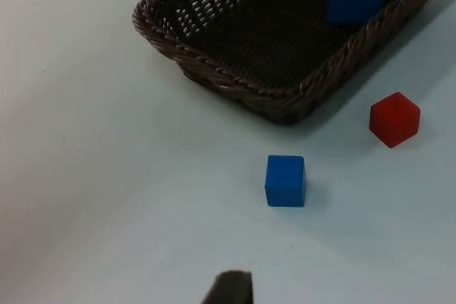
In an unmirrored copy of the camera image, which side of the red block at [393, 119] would the small blue block at [285, 179] appear on: left or right?
[1] left
[2] right
[1]
To move the red block at [393, 119] onto the spot of the small blue block at [285, 179] by the shortest path, which way does it go in the image, left or right?
[1] left
[2] right
[1]
